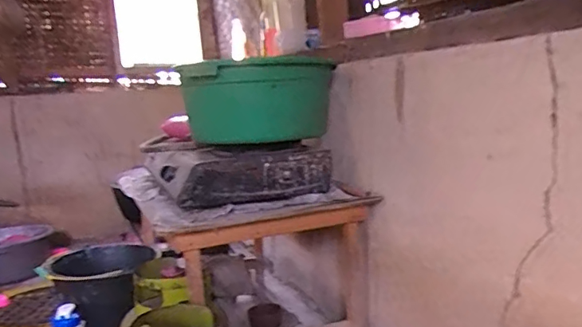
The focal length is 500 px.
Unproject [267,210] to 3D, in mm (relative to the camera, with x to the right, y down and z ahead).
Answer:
(-55, 110, 1155)

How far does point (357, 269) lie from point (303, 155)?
0.351 metres

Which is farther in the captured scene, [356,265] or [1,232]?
[1,232]

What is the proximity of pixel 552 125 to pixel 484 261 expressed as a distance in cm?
29.6

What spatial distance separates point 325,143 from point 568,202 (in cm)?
83.1

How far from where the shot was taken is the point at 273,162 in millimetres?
1200

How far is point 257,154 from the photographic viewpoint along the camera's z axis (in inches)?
46.69

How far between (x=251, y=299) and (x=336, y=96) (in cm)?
66.2

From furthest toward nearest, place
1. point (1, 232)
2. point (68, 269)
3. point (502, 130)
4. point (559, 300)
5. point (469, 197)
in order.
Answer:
point (1, 232)
point (68, 269)
point (469, 197)
point (502, 130)
point (559, 300)

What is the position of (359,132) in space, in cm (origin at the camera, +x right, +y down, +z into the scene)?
(19.5, -8.7, 140.9)

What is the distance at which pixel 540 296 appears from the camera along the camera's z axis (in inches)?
32.99

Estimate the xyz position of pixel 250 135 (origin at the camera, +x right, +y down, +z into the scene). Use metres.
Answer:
(-0.109, -0.074, 1.341)

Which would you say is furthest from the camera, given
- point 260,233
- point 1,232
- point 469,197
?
point 1,232

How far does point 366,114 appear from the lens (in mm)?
1356

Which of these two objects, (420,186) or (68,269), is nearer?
(420,186)

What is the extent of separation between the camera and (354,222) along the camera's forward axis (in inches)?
51.11

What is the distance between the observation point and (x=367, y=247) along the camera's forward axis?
4.277ft

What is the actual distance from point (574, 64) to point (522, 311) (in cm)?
42.6

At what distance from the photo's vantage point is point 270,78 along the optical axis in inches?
47.45

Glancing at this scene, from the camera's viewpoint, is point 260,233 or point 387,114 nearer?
point 260,233

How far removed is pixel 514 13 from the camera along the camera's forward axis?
2.821 feet

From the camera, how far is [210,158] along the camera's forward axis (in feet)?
3.898

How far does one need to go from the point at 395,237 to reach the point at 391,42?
1.599 feet
